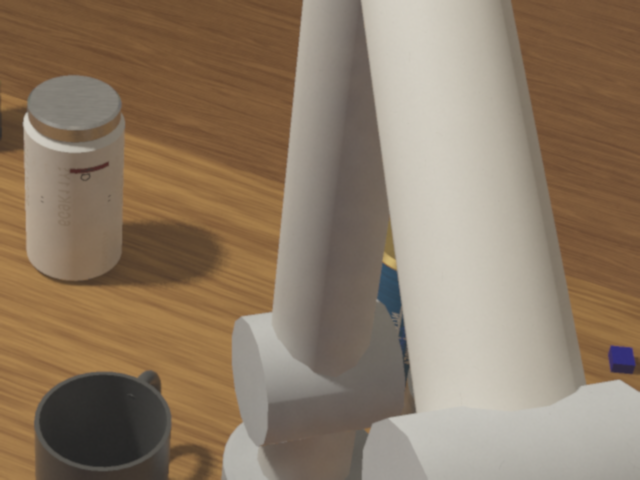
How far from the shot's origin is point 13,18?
324.9cm

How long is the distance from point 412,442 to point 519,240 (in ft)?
0.329

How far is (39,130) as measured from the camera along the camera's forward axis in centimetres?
117.4

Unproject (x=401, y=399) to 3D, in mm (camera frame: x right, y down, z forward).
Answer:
(52, 101, 1021)

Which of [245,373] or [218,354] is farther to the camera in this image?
[218,354]

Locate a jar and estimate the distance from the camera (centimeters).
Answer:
[74,177], 118.8 centimeters

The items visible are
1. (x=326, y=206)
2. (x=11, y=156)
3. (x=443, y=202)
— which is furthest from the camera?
(x=11, y=156)

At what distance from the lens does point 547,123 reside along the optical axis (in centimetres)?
315.1

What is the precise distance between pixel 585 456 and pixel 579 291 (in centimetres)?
77.4

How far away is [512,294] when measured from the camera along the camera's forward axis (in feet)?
1.934

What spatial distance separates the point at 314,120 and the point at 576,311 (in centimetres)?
47.2

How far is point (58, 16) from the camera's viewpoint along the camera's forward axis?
10.731 feet

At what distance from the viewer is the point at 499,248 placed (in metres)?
0.599

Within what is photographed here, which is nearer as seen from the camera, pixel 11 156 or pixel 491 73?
pixel 491 73

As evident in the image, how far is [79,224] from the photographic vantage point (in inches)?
47.94

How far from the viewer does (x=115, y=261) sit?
1269 mm

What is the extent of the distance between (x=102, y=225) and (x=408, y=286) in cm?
64.7

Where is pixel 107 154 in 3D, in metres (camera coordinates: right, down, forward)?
(-0.157, -0.063, 1.189)

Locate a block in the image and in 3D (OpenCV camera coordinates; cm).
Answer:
(621,360), at (23.3, 9.3, 123.9)
